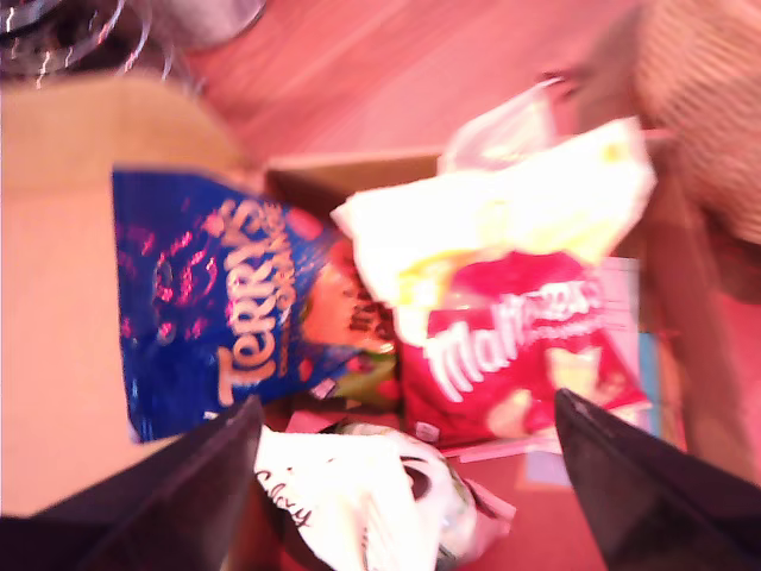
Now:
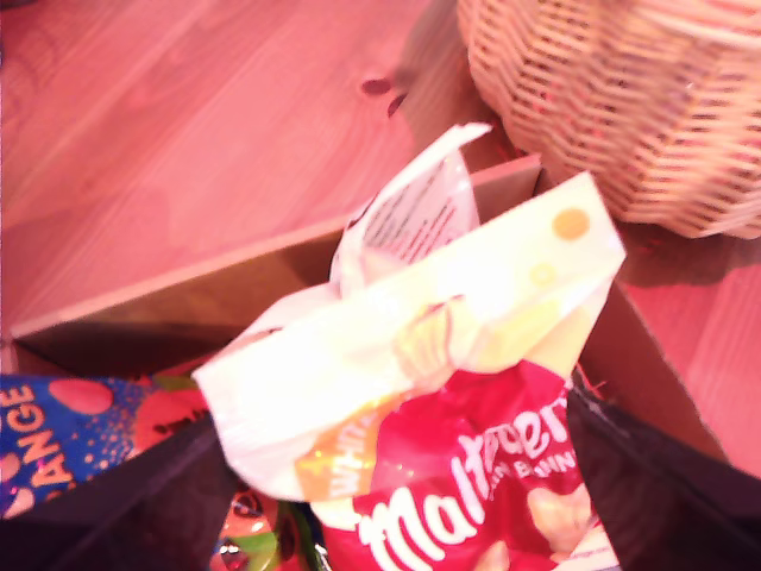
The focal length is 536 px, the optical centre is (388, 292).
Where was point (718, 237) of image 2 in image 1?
out of view
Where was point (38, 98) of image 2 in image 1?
[286, 40]
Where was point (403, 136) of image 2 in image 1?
[563, 124]
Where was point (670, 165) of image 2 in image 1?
out of view
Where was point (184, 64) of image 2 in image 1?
[400, 33]
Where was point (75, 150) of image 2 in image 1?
[305, 86]
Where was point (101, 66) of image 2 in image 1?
[337, 23]
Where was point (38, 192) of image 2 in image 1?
[273, 113]
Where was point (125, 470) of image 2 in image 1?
on the gripper
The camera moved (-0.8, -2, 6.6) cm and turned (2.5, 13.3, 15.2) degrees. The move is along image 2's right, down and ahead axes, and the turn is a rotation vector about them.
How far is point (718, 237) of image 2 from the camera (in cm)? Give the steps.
Same point in image 1: out of view, so can't triangulate
Depth by eye ~ 27.2 cm
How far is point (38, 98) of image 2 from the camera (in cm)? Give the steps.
Same point in image 1: (286, 40)
Lens distortion: small
With the camera's turn undone = (286, 40) rotated by (-2.5, -13.3, -15.2) degrees = (87, 102)
Parallax in x = 87 - 38 = 49 px
Pixels from centre = 87 - 388 = -301 px
Depth = (focal length * move right - pixels from centre * move ahead) / parallax = (536 * (-0.8) - (-301) * 6.6) / 49 = (-428.8 - (-1986.6)) / 49 = 1557.8 / 49 = 31.8 cm
